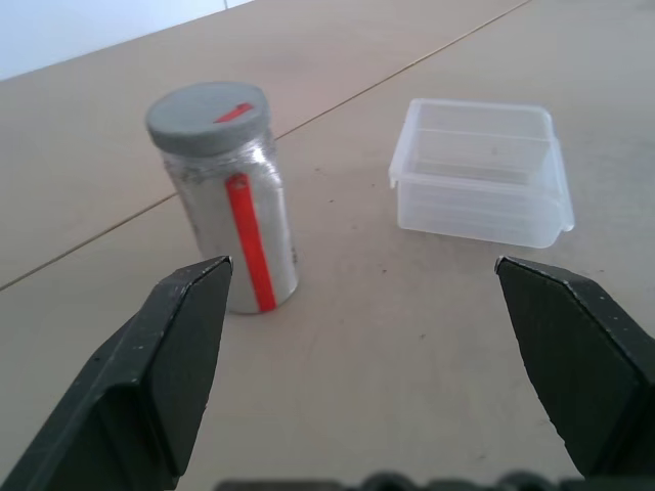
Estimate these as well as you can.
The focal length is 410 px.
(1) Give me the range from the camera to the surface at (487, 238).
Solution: Roughly 25.5 cm.
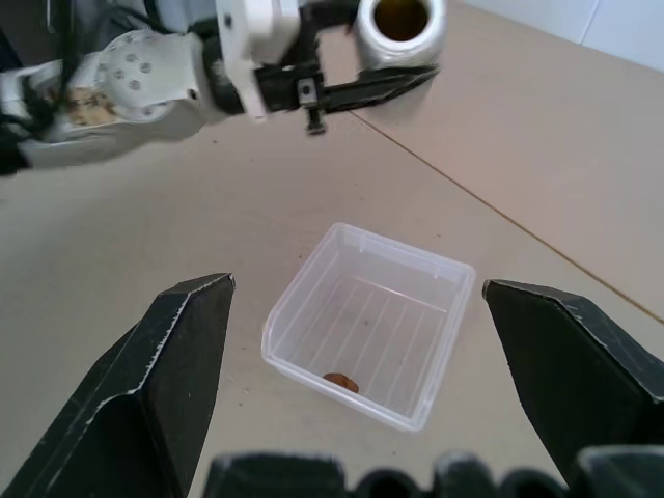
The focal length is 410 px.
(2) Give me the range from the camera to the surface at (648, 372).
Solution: Roughly 6.1 cm.
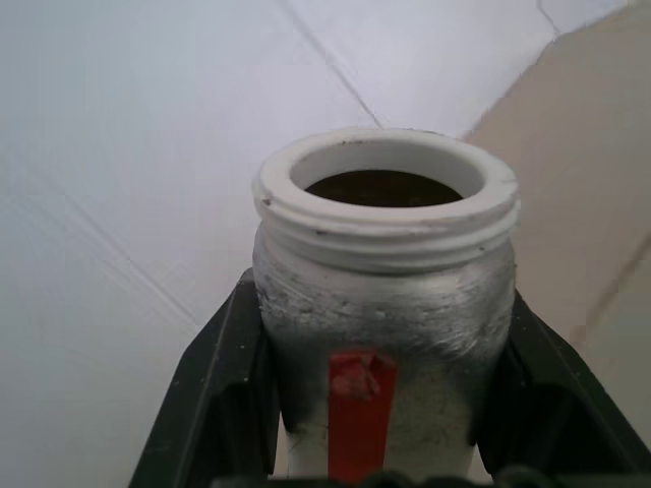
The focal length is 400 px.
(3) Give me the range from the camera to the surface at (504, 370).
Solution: Roughly 6.6 cm.
